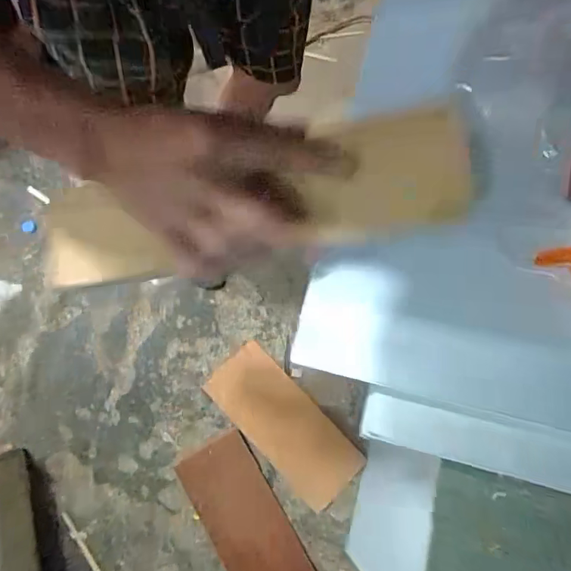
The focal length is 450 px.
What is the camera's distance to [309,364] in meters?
0.300

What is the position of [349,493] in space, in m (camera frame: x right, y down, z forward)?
(0.154, 0.500, 1.085)

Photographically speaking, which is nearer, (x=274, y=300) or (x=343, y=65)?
(x=274, y=300)

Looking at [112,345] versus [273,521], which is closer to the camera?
[273,521]

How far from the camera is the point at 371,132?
0.965ft

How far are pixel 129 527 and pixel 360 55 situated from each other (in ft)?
4.925

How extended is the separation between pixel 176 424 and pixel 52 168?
0.763 m

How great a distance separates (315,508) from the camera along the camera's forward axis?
1.016 meters

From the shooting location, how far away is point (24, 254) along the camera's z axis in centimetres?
119.4

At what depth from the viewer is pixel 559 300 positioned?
1.023 feet

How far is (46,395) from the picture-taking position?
111.1 centimetres

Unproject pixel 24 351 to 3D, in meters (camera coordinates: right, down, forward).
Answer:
(-0.660, 0.166, 1.138)

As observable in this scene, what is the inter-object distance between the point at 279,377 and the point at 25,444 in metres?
0.629

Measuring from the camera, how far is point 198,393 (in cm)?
111.6

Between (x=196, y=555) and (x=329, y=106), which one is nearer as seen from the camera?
(x=196, y=555)

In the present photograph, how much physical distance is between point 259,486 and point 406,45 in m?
0.974

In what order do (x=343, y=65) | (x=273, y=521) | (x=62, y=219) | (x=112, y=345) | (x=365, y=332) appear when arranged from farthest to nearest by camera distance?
1. (x=343, y=65)
2. (x=112, y=345)
3. (x=273, y=521)
4. (x=62, y=219)
5. (x=365, y=332)

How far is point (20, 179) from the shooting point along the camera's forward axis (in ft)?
4.027

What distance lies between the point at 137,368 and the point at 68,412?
19.1 cm

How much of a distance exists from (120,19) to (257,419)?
2.886 ft

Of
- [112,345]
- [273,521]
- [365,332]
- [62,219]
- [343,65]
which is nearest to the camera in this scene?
[365,332]

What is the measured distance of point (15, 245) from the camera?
3.934ft

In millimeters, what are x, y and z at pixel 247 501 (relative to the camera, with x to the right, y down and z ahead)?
(-89, 498, 1039)
